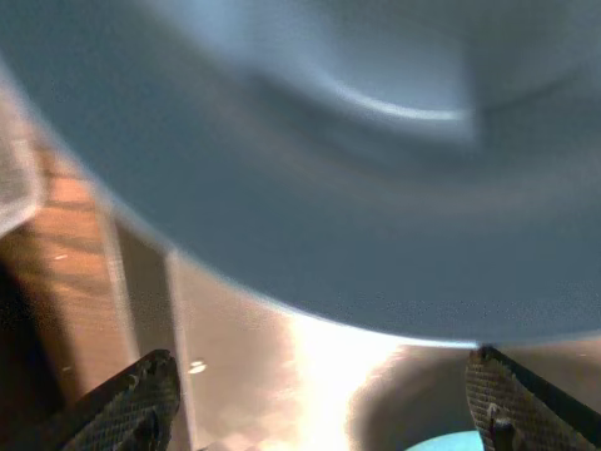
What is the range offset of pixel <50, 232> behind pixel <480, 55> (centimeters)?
Roughly 4.6 centimeters farther from the camera.
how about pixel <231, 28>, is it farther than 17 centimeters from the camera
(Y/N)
N
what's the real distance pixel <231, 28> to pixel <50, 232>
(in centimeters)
About 10.2 centimeters.
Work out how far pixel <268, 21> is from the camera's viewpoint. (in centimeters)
Roughly 11.2 centimeters.
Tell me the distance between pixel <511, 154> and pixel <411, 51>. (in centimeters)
Approximately 4.2 centimeters.
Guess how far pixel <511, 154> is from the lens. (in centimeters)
Close to 11.6 centimeters.
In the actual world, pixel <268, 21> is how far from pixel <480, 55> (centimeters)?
approx 5.9 centimeters
